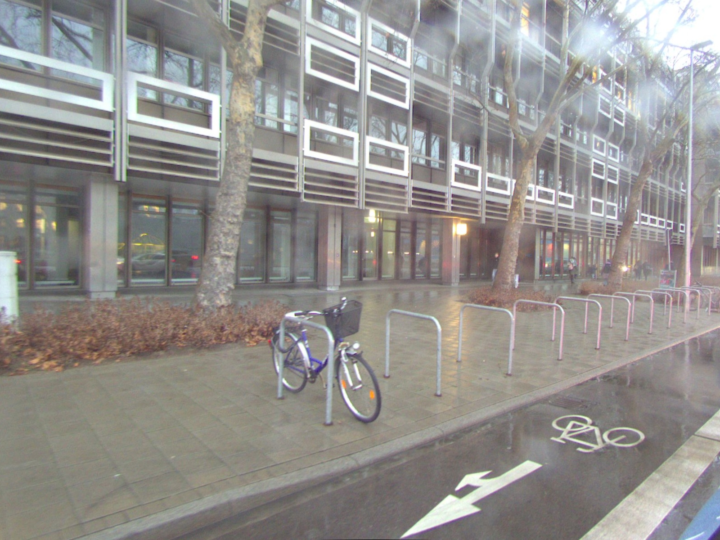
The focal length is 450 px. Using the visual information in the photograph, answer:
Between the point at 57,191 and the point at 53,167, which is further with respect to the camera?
the point at 57,191

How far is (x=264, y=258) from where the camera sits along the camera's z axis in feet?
58.6

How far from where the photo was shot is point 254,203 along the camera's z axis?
17552mm

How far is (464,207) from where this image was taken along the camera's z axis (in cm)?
2117

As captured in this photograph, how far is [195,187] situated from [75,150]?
3367mm

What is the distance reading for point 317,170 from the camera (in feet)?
51.1

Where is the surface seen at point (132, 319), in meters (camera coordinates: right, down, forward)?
(-3.28, 0.69, 6.60)

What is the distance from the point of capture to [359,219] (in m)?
21.2

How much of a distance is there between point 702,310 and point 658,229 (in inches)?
1117

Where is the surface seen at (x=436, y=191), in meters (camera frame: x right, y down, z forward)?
(3.36, -3.28, 19.39)

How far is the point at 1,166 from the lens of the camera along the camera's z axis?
12.6 meters

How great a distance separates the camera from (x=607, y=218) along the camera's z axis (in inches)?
1186

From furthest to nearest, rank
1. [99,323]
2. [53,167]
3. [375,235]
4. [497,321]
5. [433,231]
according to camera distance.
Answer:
[433,231] → [375,235] → [53,167] → [497,321] → [99,323]

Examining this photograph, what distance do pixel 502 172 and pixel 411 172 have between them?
350 inches

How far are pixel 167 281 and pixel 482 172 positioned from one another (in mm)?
13896

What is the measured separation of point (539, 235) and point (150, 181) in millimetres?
21147

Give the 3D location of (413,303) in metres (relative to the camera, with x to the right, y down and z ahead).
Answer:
(1.61, 0.96, 13.21)

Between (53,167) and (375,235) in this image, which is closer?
(53,167)

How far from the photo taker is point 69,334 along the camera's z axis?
20.5 feet

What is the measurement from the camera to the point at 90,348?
608 centimetres

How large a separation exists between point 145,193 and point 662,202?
45916 millimetres

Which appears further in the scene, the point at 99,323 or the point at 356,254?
the point at 356,254

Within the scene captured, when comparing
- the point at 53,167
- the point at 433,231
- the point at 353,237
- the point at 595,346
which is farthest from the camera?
the point at 433,231
